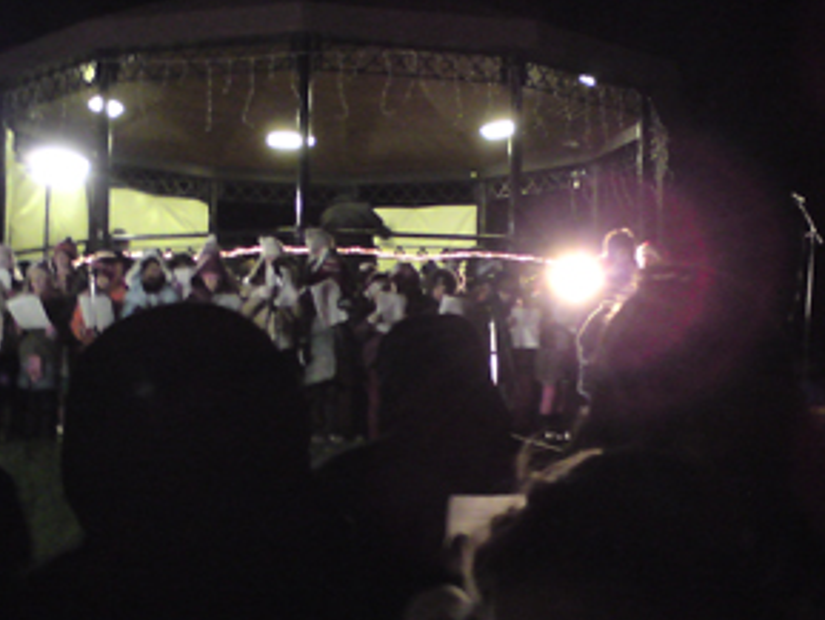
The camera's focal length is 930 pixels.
I need to know which of the white paper sheet at (x=478, y=512) and the point at (x=269, y=515) is farther from the camera.
white paper sheet at (x=478, y=512)
Work out how far the point at (x=98, y=458) is from the camera's viewpoint. In feet, please. Round it.
7
Distance of the point at (x=329, y=552) from the lens in feet? Round it.
7
What depth would a depth sensor at the camera report for the point at (x=195, y=341) in feet? Round it.
7
how far is it the white paper sheet at (x=478, y=512) to the point at (x=98, y=458)
In feet, please. Round it.
3
